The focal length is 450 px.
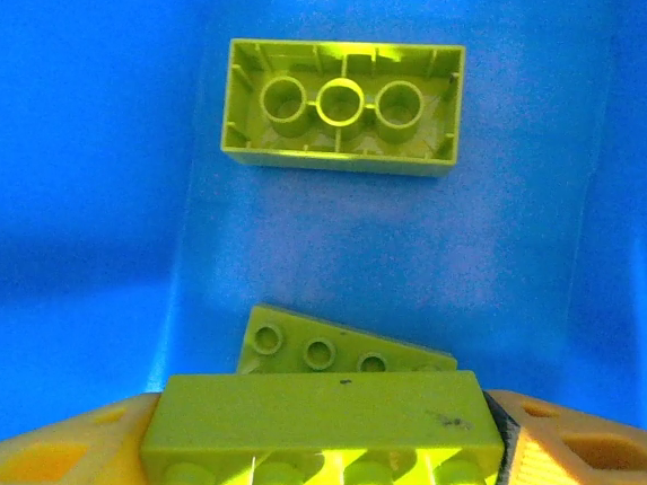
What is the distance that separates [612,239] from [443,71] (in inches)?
2.65

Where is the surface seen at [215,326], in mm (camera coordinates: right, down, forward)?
(-36, 28, 148)

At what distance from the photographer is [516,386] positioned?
13.7cm

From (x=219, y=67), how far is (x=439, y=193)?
3.30 inches

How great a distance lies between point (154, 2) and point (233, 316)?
95 mm

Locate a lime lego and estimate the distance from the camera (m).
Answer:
(322, 435), 0.074 m

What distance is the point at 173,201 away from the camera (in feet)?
0.46

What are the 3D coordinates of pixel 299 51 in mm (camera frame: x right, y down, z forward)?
(-7, -54, 126)

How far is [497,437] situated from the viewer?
0.248ft

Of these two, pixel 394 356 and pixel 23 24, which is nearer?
pixel 23 24

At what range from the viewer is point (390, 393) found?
0.275ft

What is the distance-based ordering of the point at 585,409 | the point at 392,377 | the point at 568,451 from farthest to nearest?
the point at 585,409, the point at 392,377, the point at 568,451

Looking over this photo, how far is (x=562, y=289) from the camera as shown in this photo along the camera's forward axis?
136 mm

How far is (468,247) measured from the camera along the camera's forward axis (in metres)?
0.14

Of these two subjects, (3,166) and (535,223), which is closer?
(3,166)

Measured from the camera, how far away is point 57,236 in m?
0.09

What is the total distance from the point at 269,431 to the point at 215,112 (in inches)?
4.30

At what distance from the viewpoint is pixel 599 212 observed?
5.17 inches
